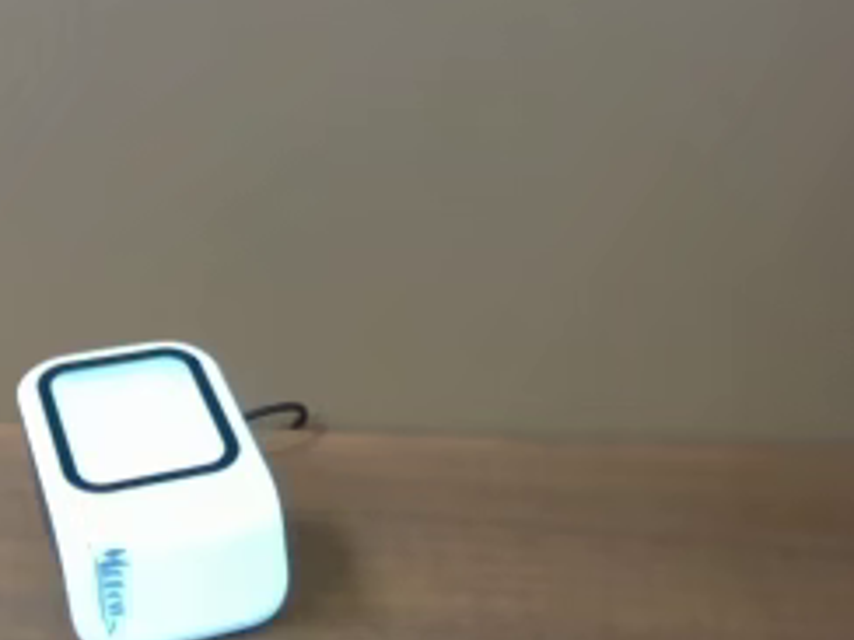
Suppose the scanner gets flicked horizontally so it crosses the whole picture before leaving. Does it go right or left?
right

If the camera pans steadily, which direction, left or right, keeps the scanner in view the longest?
left

